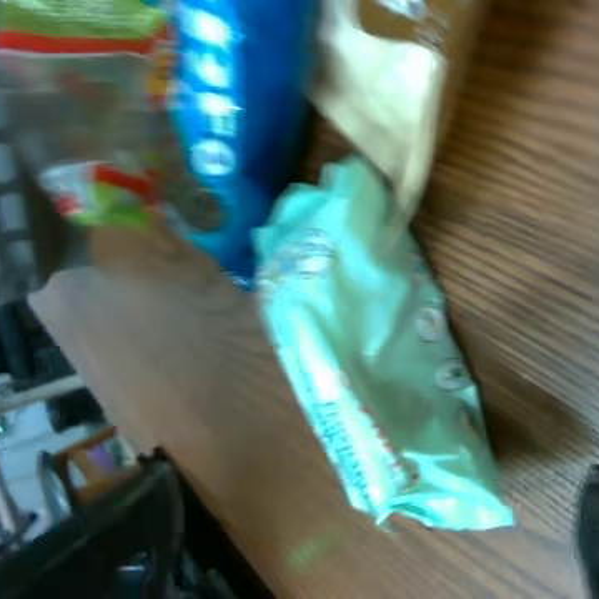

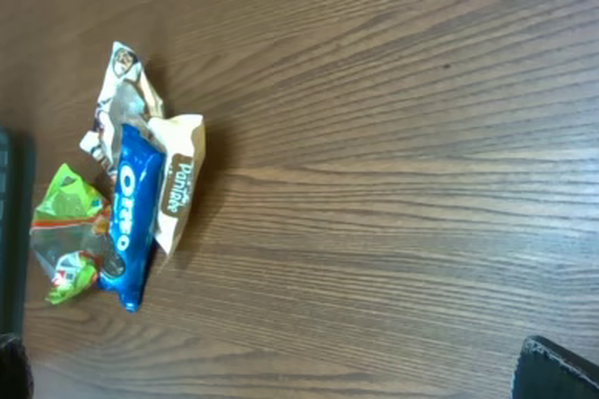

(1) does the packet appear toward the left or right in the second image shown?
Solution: left
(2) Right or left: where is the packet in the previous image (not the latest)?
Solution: right
